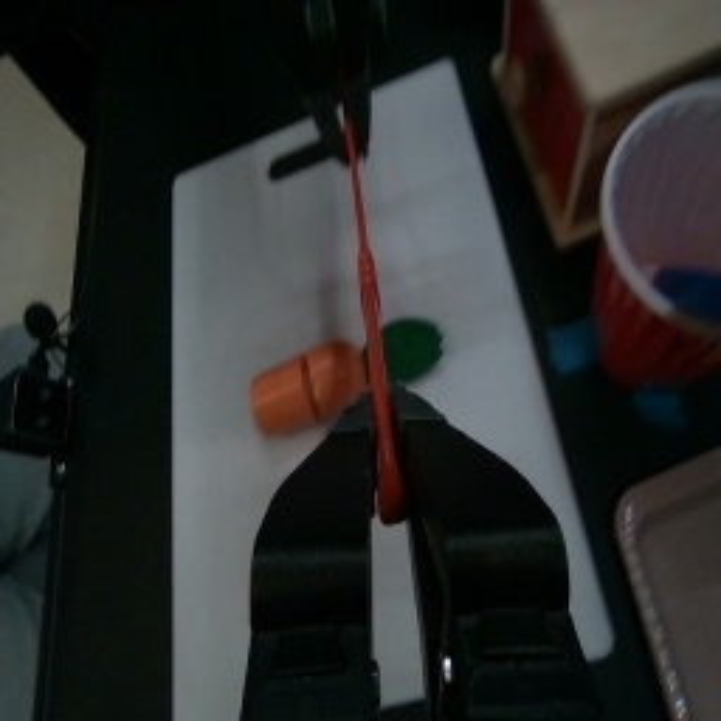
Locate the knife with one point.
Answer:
(361, 254)

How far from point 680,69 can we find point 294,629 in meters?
0.277

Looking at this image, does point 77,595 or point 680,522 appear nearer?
point 680,522

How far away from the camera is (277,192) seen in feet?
1.353

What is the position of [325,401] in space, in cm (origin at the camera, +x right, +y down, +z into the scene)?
(-2.6, 2.2, 30.2)

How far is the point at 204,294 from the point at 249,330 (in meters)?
0.058

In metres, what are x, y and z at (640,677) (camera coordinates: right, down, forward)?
(0.154, 0.133, 0.243)

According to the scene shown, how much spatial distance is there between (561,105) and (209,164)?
327 mm

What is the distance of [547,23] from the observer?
0.863 ft

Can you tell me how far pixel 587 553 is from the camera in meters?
0.267

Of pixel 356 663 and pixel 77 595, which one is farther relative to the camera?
pixel 77 595

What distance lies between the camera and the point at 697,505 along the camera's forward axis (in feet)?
0.859

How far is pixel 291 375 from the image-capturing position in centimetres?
30.6

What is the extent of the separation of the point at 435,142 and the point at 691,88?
20.3 cm

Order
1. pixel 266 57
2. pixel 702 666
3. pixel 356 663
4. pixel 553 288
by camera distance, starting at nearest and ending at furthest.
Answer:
1. pixel 356 663
2. pixel 702 666
3. pixel 553 288
4. pixel 266 57

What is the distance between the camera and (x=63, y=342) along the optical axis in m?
0.412

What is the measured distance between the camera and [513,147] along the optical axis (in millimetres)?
370

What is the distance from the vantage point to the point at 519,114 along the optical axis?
0.352 meters
